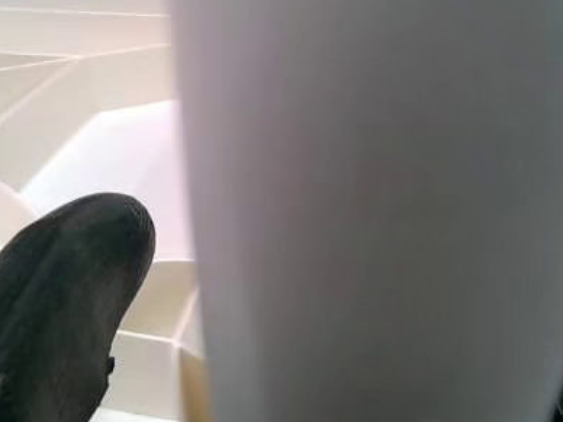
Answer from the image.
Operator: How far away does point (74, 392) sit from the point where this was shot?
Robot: 8 cm
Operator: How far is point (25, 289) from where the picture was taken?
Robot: 6 cm
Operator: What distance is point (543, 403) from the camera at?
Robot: 8 cm
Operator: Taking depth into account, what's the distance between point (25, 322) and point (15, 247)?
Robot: 1 cm
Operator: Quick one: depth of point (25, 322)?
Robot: 7 cm
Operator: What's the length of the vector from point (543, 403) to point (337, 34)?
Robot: 5 cm
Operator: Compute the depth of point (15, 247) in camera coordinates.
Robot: 7 cm
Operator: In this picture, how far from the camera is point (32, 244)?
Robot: 7 cm
